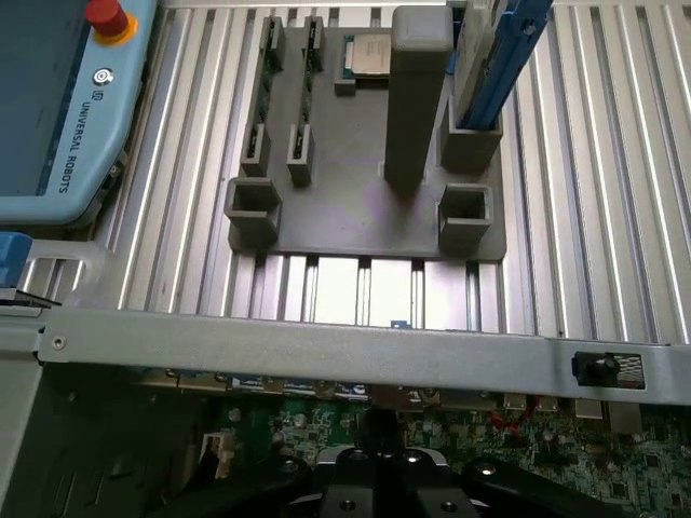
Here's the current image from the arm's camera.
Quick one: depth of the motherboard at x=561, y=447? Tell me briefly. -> Depth: 248 mm.
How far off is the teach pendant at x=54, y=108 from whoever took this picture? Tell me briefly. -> The depth is 333 mm.
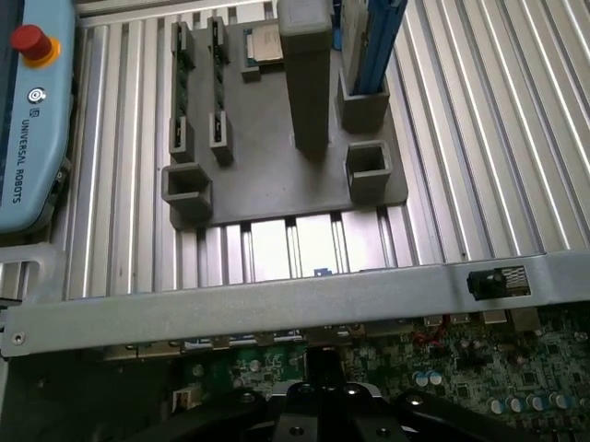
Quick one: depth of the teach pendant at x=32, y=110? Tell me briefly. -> Depth: 317 mm.
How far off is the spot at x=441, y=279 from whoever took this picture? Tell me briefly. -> The depth is 121 mm.
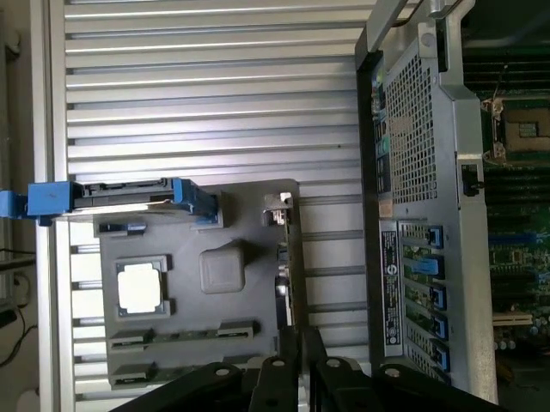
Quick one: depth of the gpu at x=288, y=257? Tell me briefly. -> Depth: 289 mm.
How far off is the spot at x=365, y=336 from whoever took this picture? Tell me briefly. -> The depth is 368 mm.
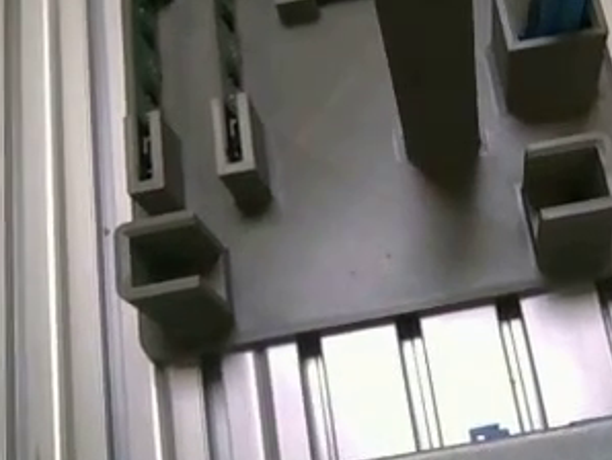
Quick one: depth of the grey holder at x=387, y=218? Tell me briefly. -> Depth: 322 mm.
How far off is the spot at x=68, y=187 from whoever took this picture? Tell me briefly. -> The depth is 368 mm.
